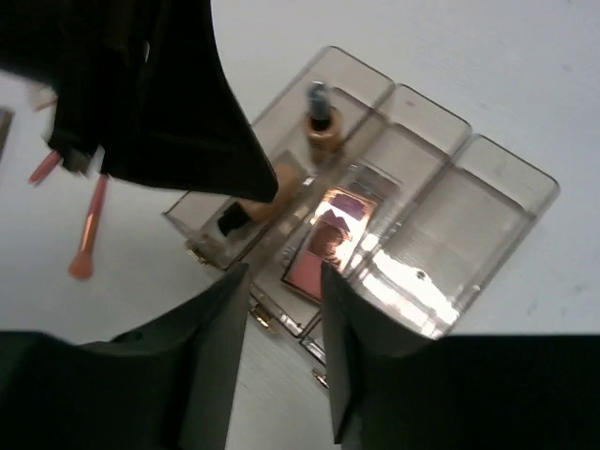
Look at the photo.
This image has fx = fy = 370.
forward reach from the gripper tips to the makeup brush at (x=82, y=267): 12.9cm.
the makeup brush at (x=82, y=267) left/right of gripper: Left.
